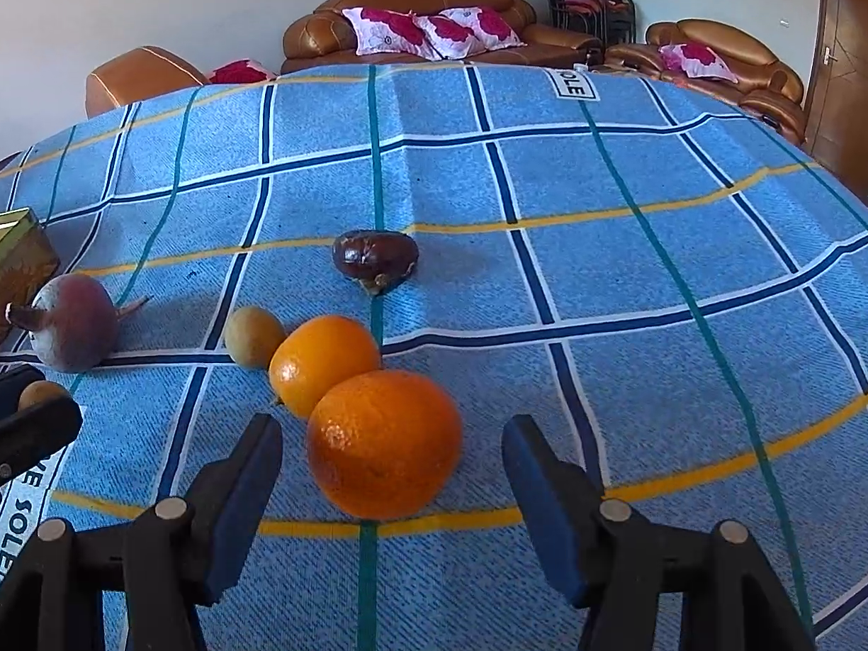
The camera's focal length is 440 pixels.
Which half of a non-mirrored copy of this photo contains the small yellow-green fruit at (254,336), left or right?
[A] left
[B] right
Answer:
[A] left
Sorting the small yellow-green fruit at (254,336) and the purple round fruit at (74,322) by pixel x in descending order, which comes first, the small yellow-green fruit at (254,336) or the purple round fruit at (74,322)?
[A] the small yellow-green fruit
[B] the purple round fruit
Answer:
[A] the small yellow-green fruit
Reading across the image the way English is read, which one comes earlier, the purple round fruit at (74,322) or the large orange at (385,442)?
[A] the purple round fruit
[B] the large orange
Answer:
[A] the purple round fruit
In a depth image where larger numbers mean farther from the camera, which would have the larger value, the dark brown fruit at (376,258) or the large orange at (385,442)?
[A] the dark brown fruit
[B] the large orange
Answer:
[A] the dark brown fruit
